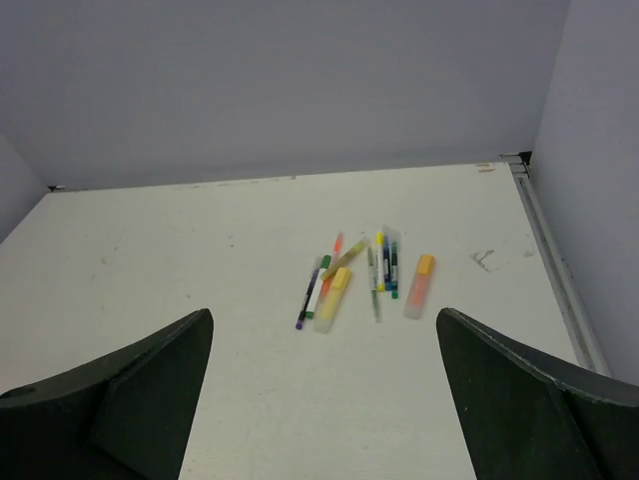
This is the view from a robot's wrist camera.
Q1. For pixel x=449, y=179 and pixel x=323, y=393, which is farther from the camera?
[A] pixel x=323, y=393
[B] pixel x=449, y=179
A1. B

Q2. Can you estimate how far pixel x=488, y=135 is from pixel x=449, y=179?
[A] 39.7in
[B] 20.0in
[C] 5.1in
[D] 10.1in
A2. C

Q3. What depth does the camera see pixel x=398, y=379 at?
[A] 8.8in
[B] 5.7in
[C] 13.4in
[D] 20.4in
A3. D

Q4. depth of pixel x=522, y=445
[A] 3.3in
[B] 1.7in
A4. A

Q5. Where along the depth axis is pixel x=561, y=315, counting from the camera?
[A] 21.5in
[B] 43.1in
A5. A

